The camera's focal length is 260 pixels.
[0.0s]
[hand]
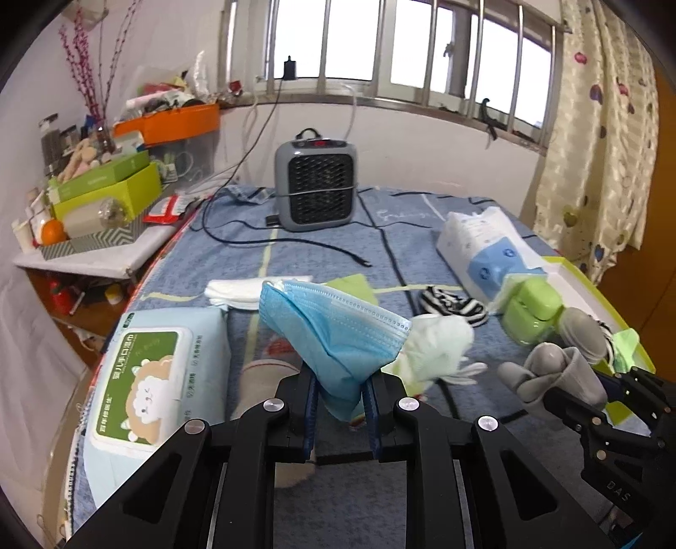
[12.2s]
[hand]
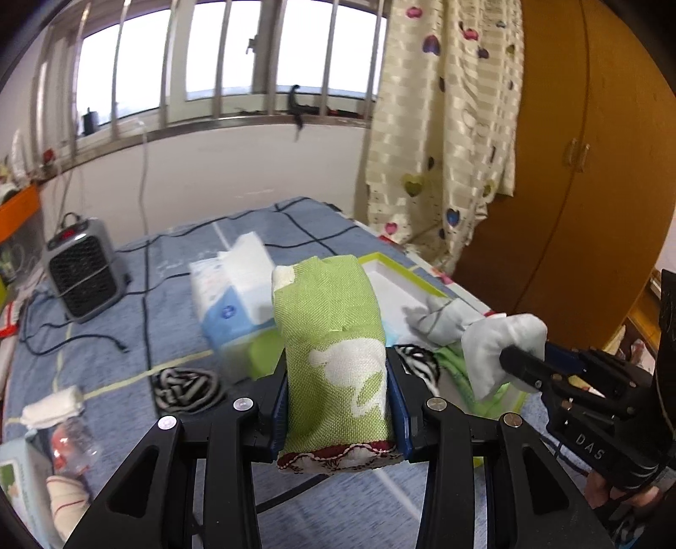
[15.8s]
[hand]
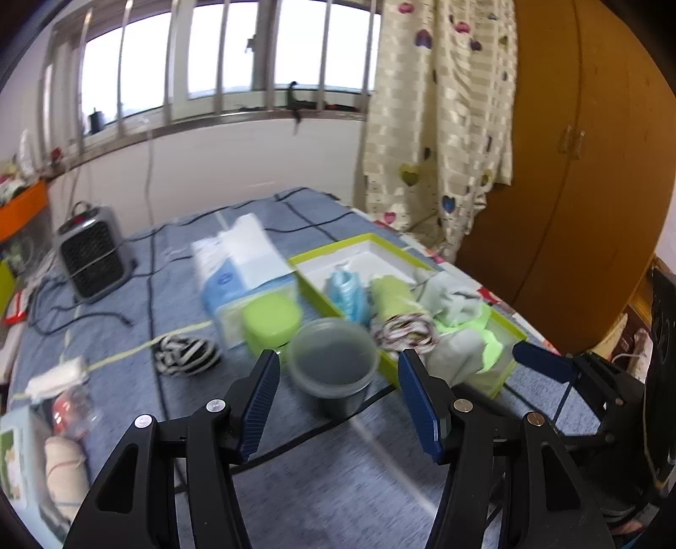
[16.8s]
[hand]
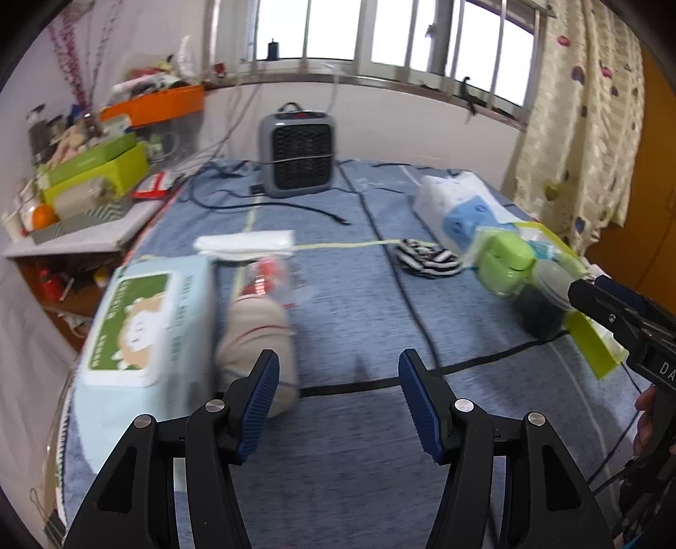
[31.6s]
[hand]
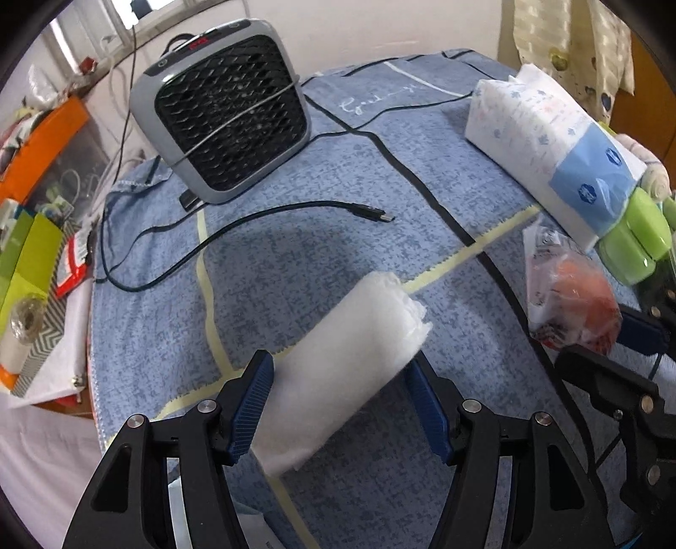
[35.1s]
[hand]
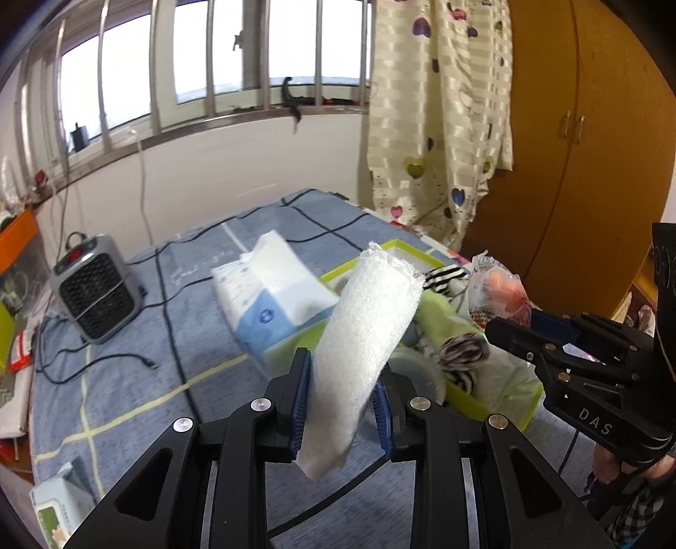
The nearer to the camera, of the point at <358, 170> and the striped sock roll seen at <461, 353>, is the striped sock roll seen at <461, 353>.
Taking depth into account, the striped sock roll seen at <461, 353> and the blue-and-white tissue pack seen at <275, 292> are 17.4cm apart.
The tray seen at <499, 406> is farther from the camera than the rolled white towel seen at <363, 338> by 10.3cm.
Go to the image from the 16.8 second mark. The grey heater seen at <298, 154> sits 33.7cm from the camera.
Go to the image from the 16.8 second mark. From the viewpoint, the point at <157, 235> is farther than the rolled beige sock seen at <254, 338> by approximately 12.7cm.
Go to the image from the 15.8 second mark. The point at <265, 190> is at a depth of 68.0cm.
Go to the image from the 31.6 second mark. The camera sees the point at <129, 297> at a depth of 16.2cm.
